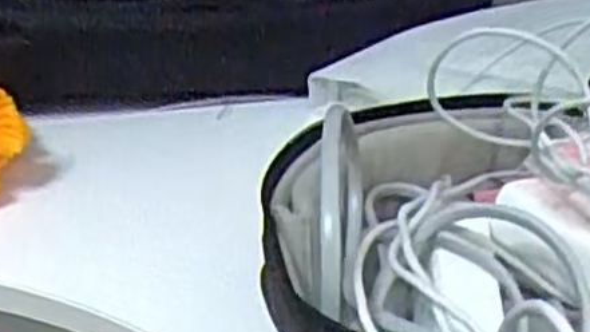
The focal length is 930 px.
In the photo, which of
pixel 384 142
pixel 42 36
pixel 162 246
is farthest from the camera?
pixel 162 246

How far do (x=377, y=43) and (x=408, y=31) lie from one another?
2.2cm

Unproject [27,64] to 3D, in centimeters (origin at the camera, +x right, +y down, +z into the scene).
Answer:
(-17.3, -6.5, 59.2)

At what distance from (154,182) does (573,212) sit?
13.50 inches

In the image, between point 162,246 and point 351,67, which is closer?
point 351,67

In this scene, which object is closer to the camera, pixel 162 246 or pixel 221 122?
pixel 221 122

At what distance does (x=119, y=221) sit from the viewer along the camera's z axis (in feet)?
2.230

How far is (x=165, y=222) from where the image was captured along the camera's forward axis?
68.6cm

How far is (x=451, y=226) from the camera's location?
382mm

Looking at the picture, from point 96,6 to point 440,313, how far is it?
14.46 inches

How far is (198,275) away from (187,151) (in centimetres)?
12.0

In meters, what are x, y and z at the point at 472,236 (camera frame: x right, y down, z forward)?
(0.073, 0.029, 0.386)

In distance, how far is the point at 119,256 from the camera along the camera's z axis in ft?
2.305

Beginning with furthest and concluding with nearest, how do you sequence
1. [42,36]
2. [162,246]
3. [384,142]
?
[162,246] > [42,36] > [384,142]

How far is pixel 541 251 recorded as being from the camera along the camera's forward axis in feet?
1.251

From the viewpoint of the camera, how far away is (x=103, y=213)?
2.201 ft

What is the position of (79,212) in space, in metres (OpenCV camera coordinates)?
(-0.158, 0.034, 0.670)

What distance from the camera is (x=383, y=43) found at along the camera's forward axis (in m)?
0.599

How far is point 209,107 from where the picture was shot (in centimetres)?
61.6

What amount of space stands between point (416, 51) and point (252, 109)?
11.6 centimetres

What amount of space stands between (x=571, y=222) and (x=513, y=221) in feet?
0.107

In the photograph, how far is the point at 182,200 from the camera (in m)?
0.678
